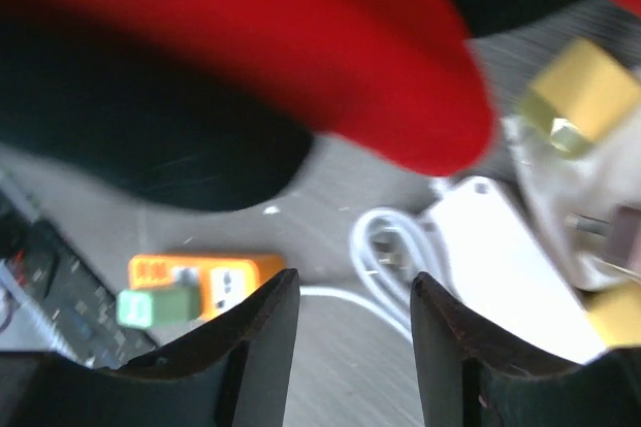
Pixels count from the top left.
how far to the green plug located at (155, 306) from the fingertips
=> around 223 millimetres
Is the gripper going to be short of the orange socket strip located at (228, 275) even after moving 43 millimetres in the direction it points? Reply YES or NO.
=> YES
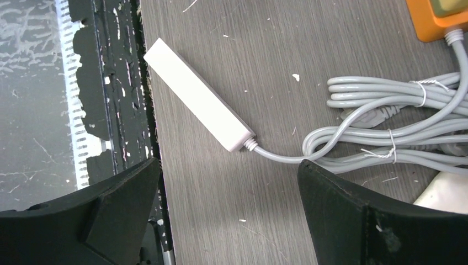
how far to the orange socket strip located at (431, 26) from the fingertips
=> around 253 millimetres
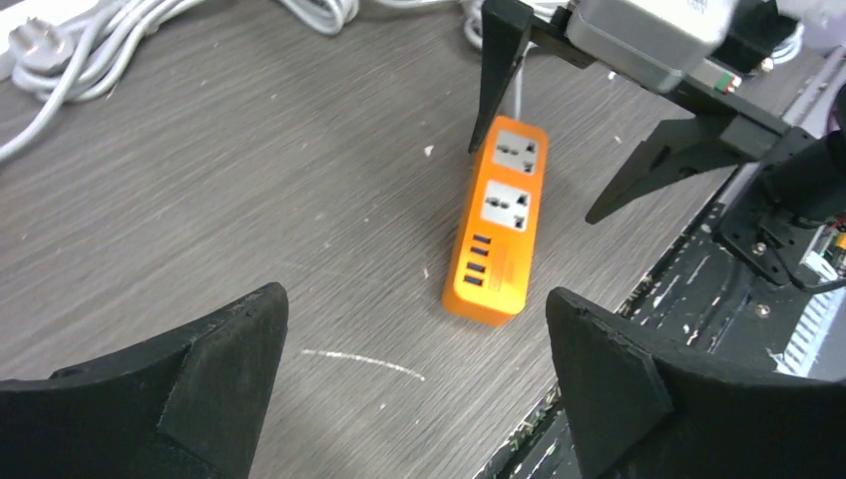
how far to the orange socket strip located at (486, 289) from the fingertips
=> around 134 millimetres
